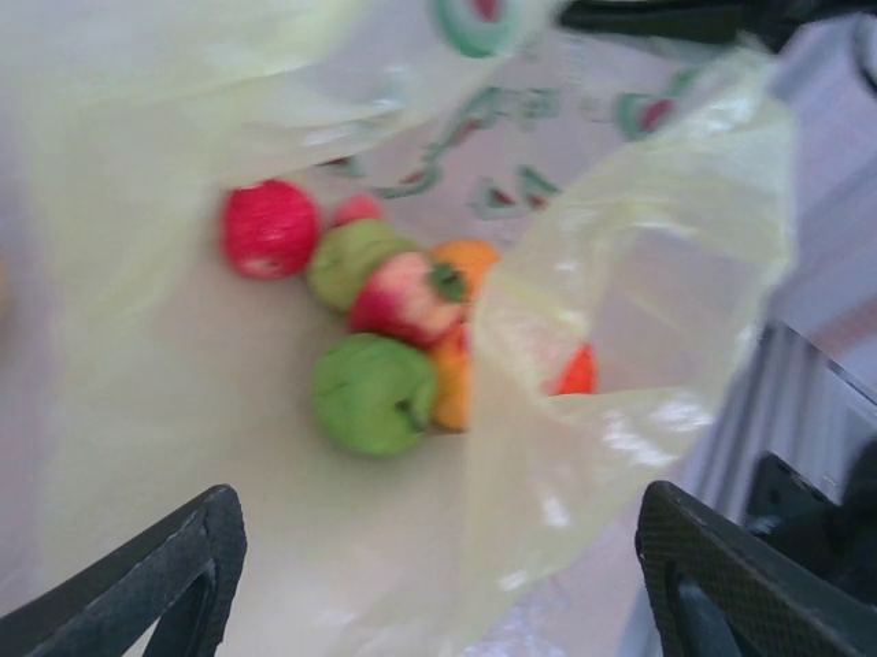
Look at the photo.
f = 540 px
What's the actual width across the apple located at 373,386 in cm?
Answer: 6.8 centimetres
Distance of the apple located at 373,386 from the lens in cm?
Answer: 28.2 centimetres
